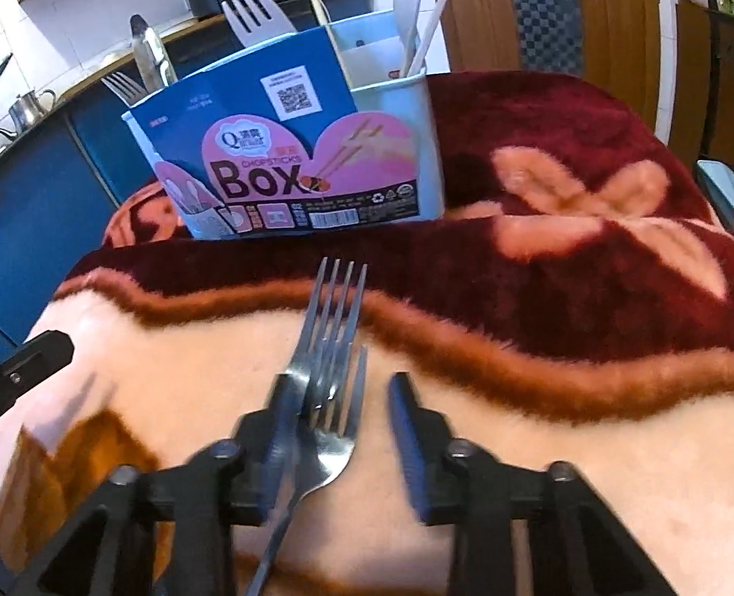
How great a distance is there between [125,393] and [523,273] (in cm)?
20.9

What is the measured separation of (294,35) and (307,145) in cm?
5.4

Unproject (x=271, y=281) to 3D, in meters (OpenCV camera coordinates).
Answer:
(-0.050, -0.009, 0.178)

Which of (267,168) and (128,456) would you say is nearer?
(128,456)

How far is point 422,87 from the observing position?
0.473 feet

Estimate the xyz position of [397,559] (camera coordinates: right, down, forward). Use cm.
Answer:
(1.1, 7.9, 8.4)

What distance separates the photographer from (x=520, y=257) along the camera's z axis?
0.15 meters

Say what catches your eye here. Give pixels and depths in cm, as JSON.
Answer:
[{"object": "plush floral blanket", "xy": [566, 412], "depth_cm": 10.2}, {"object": "utensil box", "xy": [294, 157], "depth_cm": 15.6}]

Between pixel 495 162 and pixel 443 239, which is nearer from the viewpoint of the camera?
pixel 443 239

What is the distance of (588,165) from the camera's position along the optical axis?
0.20 m

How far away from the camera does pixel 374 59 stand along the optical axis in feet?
0.57

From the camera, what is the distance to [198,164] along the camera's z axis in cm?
16.8

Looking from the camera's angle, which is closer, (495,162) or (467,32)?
(495,162)

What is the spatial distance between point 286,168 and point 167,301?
0.11m

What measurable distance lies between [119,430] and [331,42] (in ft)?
0.67

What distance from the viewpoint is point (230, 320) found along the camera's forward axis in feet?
0.54

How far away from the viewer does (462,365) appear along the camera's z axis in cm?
12.4

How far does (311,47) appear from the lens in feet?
0.37
